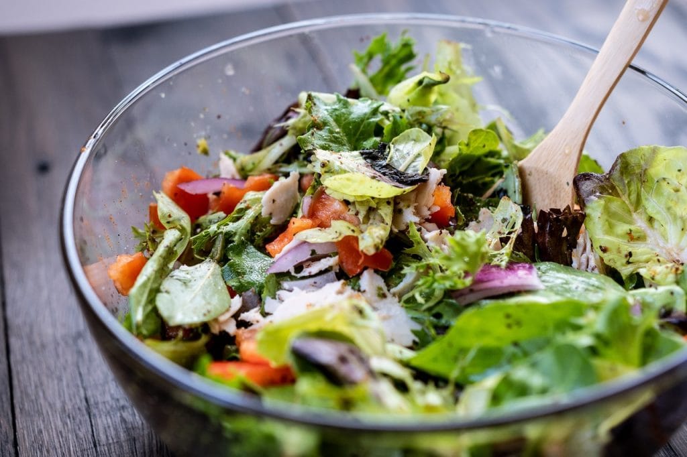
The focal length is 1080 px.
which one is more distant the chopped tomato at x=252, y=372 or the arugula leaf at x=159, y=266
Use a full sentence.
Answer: Checking the chopped tomato at x=252, y=372 against the arugula leaf at x=159, y=266, the farther from the camera turns out to be the arugula leaf.
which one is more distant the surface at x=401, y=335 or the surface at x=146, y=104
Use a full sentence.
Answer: Checking the surface at x=401, y=335 against the surface at x=146, y=104, the farther from the camera turns out to be the surface at x=146, y=104.
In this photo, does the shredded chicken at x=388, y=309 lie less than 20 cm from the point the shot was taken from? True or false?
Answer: False.
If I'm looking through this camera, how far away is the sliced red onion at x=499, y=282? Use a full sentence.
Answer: Looking through the camera, the sliced red onion at x=499, y=282 is about 39.7 cm away.
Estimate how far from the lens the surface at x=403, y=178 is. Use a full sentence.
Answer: The z-distance from the camera to the surface at x=403, y=178 is 42.7 cm.
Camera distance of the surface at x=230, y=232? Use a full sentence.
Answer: Measured from the camera, the surface at x=230, y=232 is 44.6 cm away.
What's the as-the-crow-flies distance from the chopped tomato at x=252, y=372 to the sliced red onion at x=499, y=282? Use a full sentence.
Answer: The chopped tomato at x=252, y=372 and the sliced red onion at x=499, y=282 are 10.0 cm apart.
